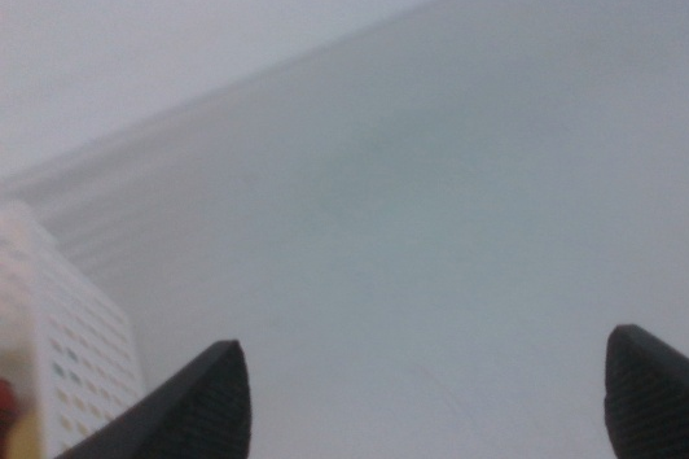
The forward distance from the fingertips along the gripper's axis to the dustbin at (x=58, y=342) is 18.2 centimeters.
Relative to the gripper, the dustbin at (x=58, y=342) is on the left.
